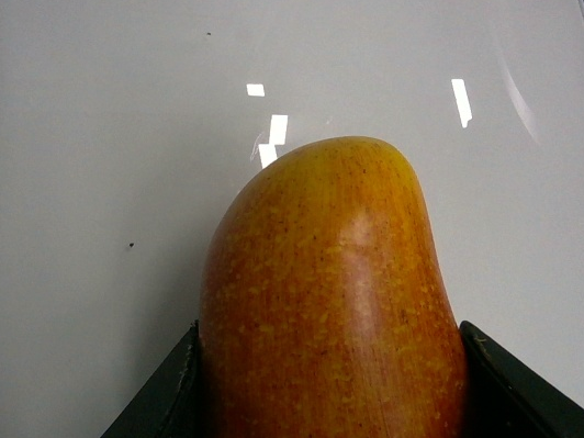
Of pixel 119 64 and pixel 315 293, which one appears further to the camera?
pixel 119 64

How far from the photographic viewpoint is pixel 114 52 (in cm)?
13.5

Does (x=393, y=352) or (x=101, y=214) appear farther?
(x=101, y=214)

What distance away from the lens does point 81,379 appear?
0.109 meters

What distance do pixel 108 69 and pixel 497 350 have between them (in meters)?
0.128

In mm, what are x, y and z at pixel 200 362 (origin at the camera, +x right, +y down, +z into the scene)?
(-17, 27, 81)

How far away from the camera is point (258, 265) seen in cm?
7.5

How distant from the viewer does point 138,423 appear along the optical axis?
0.066m

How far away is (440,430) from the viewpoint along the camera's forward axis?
0.228 feet

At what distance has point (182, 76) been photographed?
0.460ft

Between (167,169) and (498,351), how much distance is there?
0.323 ft

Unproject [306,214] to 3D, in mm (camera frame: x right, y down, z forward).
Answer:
(3, -1, 77)

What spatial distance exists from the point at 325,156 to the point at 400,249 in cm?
2.3

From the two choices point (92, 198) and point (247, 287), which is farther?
point (92, 198)

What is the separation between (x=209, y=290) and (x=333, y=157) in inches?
1.36

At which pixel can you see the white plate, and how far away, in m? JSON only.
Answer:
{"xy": [62, 132], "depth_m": 0.124}

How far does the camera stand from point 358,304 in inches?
2.83

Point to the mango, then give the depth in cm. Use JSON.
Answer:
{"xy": [330, 330], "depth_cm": 6.9}

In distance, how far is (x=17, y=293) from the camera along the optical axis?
0.361 feet
